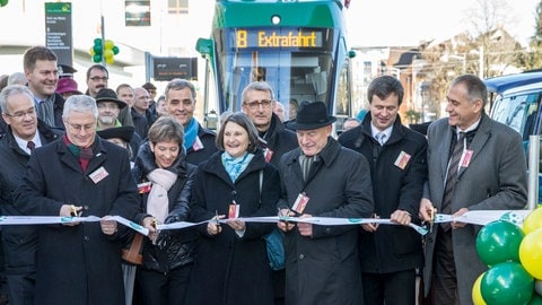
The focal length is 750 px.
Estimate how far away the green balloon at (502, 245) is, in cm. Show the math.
Edge pixels: (475, 239), (522, 239)
True size ≈ 27.2 cm
Size in the image = 522 - 475 = 47 px
Distance from the camera = focal length × true size / size in the image = 750 × 27.2 / 47 = 434.0 cm
